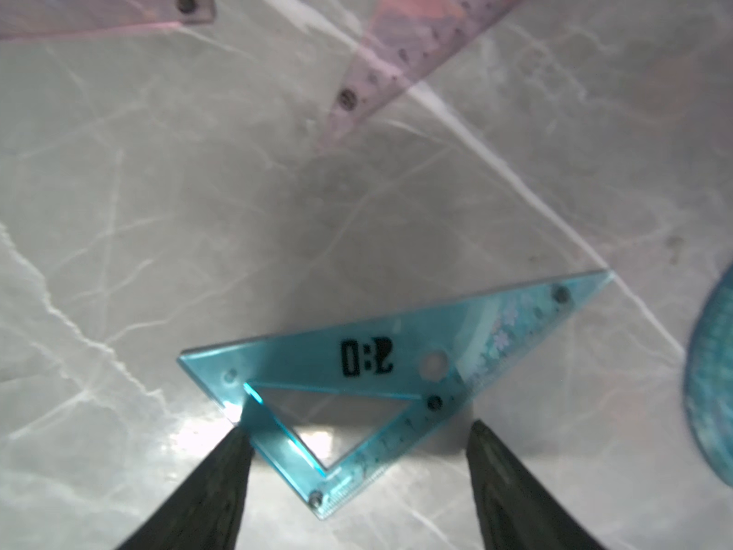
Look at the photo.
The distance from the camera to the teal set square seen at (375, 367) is 94 millimetres.
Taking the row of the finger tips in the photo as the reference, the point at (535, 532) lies below it.
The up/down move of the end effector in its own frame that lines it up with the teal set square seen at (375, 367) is 21 millimetres up.
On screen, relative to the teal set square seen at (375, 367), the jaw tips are lower.
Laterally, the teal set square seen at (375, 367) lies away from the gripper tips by 6 millimetres right.
